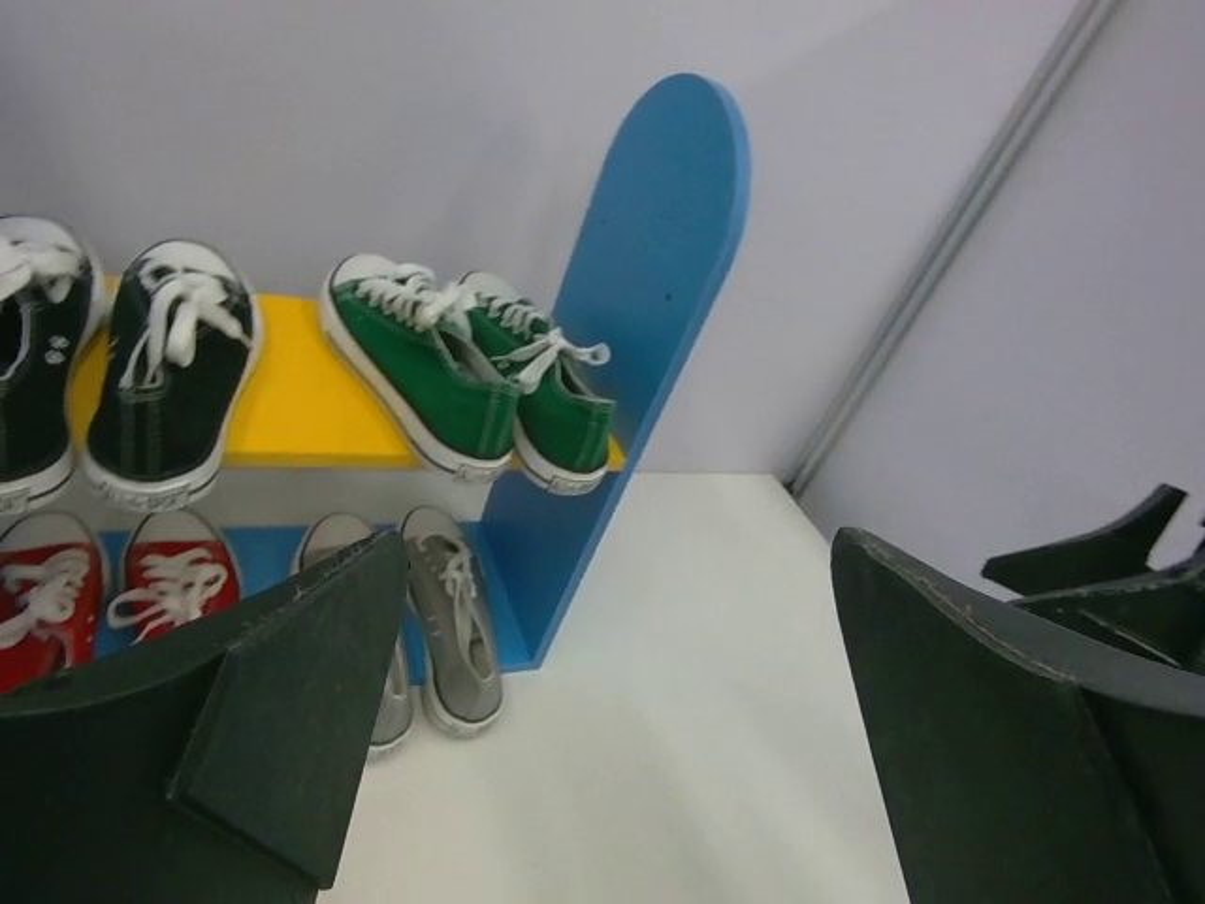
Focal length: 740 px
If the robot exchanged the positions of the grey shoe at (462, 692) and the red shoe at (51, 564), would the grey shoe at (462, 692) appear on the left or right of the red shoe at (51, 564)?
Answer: Left.
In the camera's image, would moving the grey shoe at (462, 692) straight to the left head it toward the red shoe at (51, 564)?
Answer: Yes.
